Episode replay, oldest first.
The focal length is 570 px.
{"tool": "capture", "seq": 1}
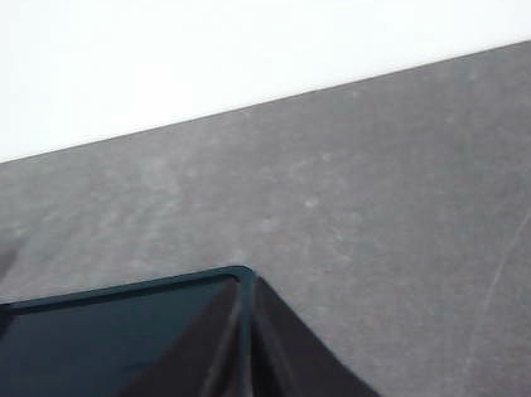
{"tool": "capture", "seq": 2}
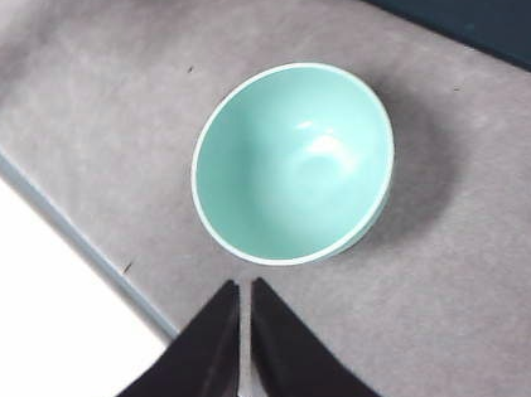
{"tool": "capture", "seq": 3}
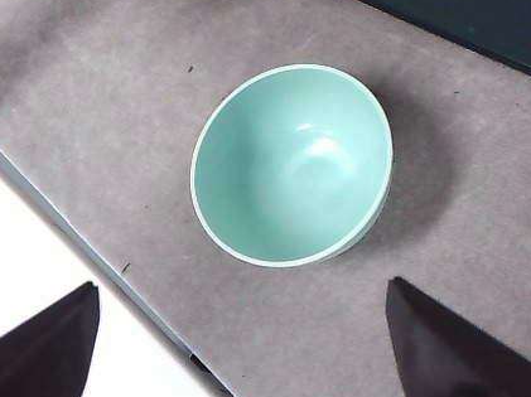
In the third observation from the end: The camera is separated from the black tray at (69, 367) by 41 centimetres.
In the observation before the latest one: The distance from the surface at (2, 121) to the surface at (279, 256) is 33 centimetres.
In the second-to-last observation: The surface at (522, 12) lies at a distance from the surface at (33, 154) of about 38 centimetres.
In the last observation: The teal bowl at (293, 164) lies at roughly 37 centimetres from the camera.
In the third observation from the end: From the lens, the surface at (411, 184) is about 49 centimetres away.
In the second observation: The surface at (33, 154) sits 48 centimetres from the camera.
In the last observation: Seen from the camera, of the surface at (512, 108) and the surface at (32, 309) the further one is the surface at (32, 309).
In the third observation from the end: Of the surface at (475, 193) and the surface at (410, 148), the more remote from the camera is the surface at (410, 148).
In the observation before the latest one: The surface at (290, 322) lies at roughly 10 centimetres from the camera.
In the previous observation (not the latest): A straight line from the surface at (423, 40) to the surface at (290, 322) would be 31 centimetres long.
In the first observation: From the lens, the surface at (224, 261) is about 47 centimetres away.
